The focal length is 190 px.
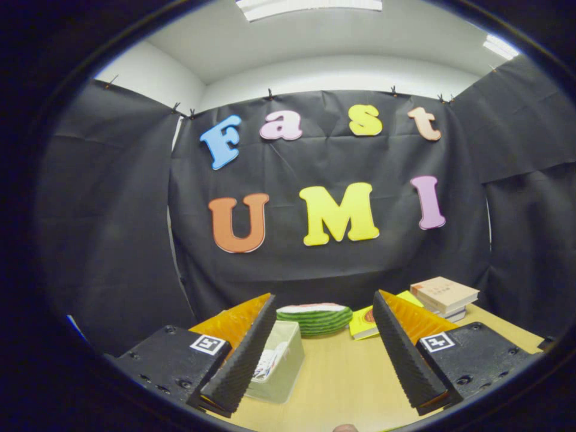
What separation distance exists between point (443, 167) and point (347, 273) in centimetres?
79.5

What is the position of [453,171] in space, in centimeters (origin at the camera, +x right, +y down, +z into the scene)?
(86.4, -28.3, 72.2)

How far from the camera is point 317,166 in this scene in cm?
87.7

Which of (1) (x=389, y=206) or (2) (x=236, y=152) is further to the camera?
(2) (x=236, y=152)

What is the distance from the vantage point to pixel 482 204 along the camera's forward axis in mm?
642

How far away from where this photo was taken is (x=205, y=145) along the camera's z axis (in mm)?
1046

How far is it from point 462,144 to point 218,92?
1779 mm

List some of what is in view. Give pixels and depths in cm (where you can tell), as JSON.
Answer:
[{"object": "storage box", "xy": [281, 362]}, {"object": "yellow book", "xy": [365, 323], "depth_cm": 53.9}]

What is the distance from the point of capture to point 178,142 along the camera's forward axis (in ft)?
3.34

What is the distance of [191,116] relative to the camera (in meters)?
1.06

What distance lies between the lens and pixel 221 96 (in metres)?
1.13

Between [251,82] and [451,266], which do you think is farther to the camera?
[251,82]

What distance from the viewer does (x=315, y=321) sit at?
1.768 feet

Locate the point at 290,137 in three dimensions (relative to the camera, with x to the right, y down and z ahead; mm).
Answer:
(0, -457, 915)

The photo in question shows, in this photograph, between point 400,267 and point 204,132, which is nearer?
point 400,267

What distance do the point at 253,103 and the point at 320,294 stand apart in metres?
1.27

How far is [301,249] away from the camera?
0.86 meters

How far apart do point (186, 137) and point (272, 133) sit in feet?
1.99
